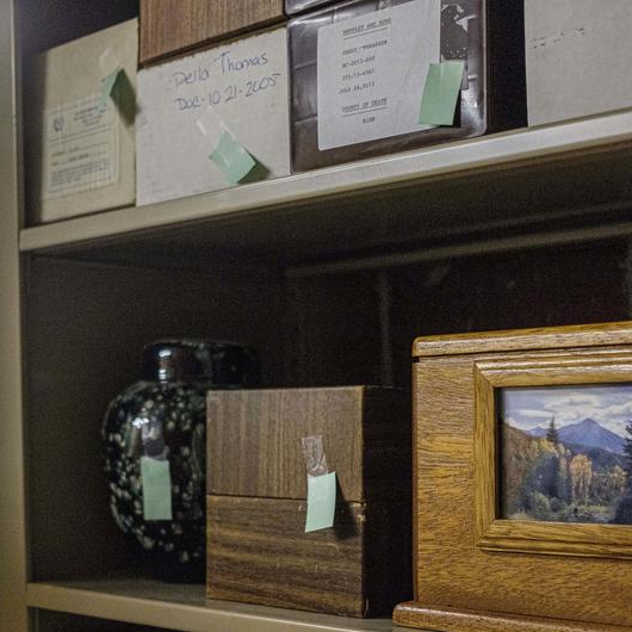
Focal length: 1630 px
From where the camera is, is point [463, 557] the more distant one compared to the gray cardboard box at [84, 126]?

No.

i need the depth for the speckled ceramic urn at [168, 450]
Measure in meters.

1.401 meters.

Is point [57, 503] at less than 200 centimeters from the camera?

Yes.

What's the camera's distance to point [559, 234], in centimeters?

141.9 centimeters.

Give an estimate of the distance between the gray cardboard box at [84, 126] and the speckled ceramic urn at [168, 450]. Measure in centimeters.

28.9 centimeters.

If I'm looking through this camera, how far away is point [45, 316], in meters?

1.465 meters.

